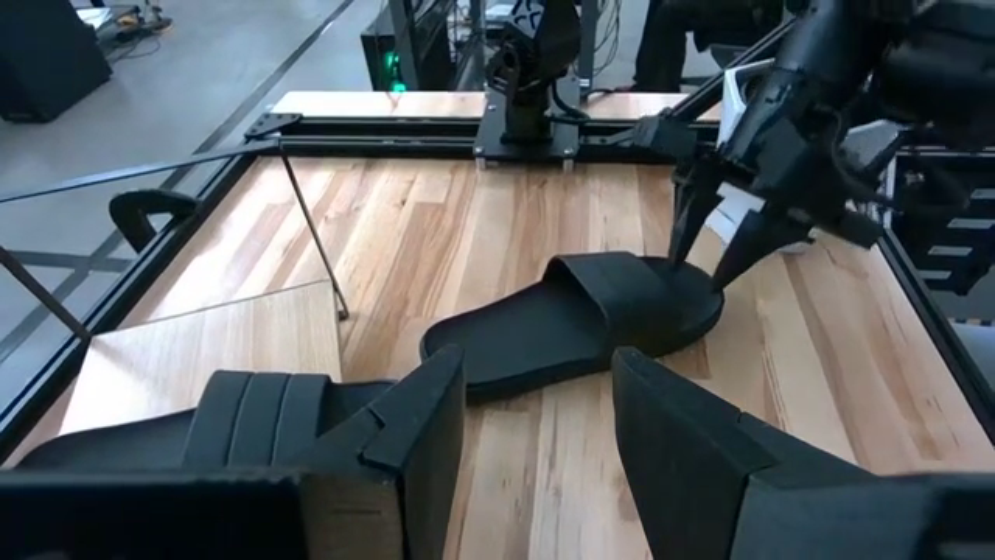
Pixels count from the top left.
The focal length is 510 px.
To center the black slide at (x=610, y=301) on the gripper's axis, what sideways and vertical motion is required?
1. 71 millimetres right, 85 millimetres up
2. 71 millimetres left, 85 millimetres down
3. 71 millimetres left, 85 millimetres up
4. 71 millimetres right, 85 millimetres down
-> 4
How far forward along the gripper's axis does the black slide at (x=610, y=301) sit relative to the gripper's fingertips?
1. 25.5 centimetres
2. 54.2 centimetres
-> 1
